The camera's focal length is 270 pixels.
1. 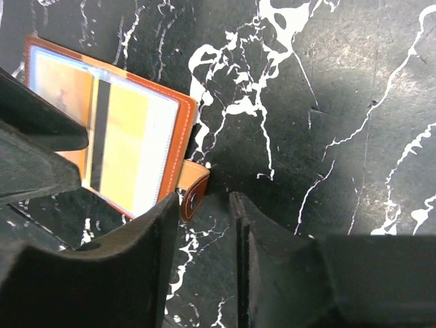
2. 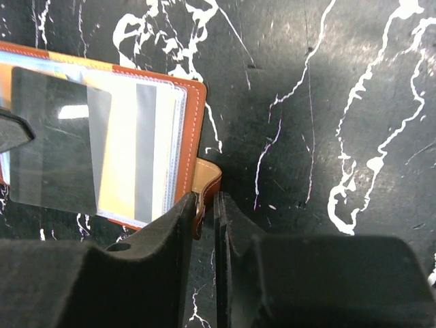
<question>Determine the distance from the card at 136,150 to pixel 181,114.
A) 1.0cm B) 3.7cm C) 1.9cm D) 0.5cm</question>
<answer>B) 3.7cm</answer>
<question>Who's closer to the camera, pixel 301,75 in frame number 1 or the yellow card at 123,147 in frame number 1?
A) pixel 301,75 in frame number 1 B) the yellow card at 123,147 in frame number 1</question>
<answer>A) pixel 301,75 in frame number 1</answer>
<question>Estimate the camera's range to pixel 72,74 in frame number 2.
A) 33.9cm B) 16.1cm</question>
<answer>B) 16.1cm</answer>
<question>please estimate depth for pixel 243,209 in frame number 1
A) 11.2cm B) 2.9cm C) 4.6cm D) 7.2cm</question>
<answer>A) 11.2cm</answer>
